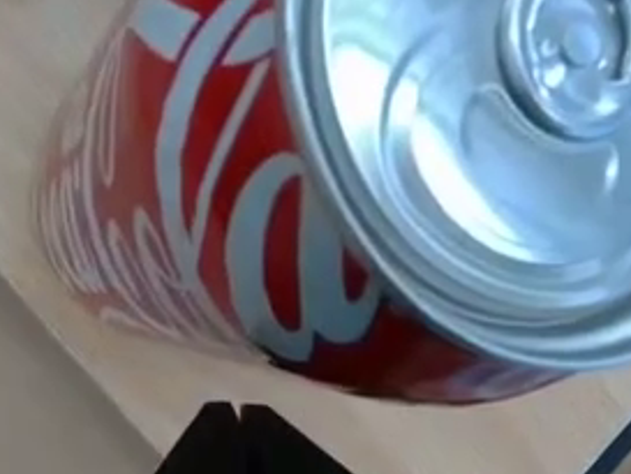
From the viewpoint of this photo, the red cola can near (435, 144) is 6.3 centimeters away.
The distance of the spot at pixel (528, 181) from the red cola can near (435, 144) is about 1.0 centimeters.
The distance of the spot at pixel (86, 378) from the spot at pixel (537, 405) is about 12.8 centimeters.
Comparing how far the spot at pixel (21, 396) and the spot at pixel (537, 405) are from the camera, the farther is the spot at pixel (537, 405).
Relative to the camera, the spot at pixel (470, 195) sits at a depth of 6.4 centimeters.
